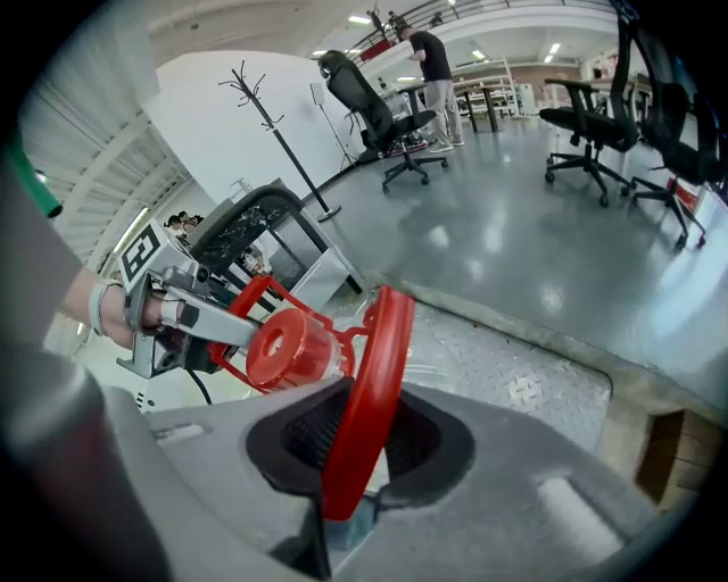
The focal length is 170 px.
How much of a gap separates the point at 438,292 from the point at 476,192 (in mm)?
794

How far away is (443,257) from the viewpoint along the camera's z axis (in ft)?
2.25

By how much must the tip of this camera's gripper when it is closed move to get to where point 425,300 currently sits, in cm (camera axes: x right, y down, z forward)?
(25.6, -3.4, 60.4)

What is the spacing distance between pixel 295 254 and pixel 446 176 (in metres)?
1.40

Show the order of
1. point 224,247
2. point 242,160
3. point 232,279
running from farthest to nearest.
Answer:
point 242,160, point 232,279, point 224,247

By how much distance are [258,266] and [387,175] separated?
5.213 feet

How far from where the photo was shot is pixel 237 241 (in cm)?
60.8

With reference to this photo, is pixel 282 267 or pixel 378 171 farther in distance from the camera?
pixel 378 171

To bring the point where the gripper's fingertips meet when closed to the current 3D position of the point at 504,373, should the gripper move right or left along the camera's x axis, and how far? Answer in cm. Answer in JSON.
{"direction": "right", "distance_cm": 44.2}

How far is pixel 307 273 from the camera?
0.57 m

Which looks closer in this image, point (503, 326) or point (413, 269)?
point (503, 326)

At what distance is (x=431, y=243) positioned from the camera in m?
0.77

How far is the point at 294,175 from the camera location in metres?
2.32

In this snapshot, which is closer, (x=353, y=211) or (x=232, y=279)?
(x=232, y=279)

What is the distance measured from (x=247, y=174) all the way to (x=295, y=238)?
4.543 feet

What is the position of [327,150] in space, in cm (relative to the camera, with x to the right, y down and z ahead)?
(-74.0, -267.2, 255.2)

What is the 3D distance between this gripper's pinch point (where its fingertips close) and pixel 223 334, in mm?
123

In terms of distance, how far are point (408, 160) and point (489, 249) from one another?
47.32 inches

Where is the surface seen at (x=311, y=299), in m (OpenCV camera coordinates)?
(-0.203, 0.012, 0.601)

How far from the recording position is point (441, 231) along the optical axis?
30.98 inches

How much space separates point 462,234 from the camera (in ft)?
2.35

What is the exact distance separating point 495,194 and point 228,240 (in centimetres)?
138.6

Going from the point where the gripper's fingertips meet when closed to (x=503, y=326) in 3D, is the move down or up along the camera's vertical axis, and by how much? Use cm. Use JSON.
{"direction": "down", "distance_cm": 5.0}

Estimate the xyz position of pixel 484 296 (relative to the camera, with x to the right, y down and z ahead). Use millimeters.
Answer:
(389, -1, 511)

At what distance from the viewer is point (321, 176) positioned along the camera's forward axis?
106.58 inches

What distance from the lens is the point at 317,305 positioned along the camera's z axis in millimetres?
628

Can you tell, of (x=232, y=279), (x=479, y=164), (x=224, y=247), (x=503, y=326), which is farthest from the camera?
(x=479, y=164)
